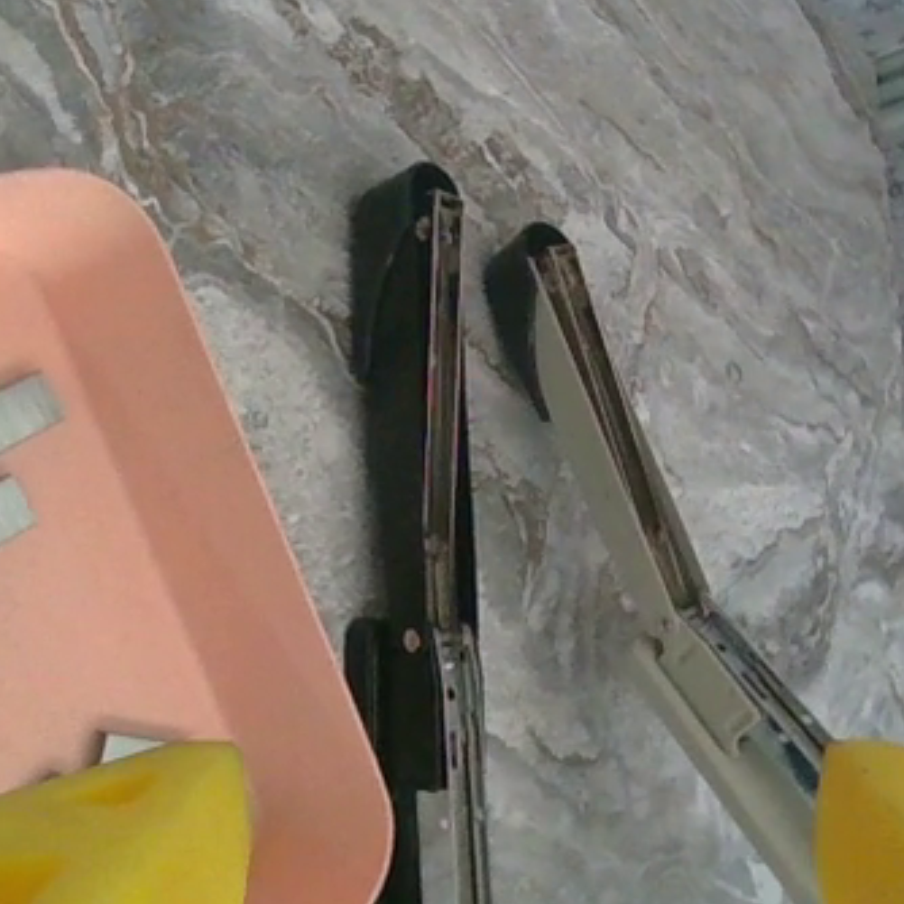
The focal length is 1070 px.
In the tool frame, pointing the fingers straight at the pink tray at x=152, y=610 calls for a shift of 3.7 in to the left and 3.5 in down.
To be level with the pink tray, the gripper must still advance 5.7 in.
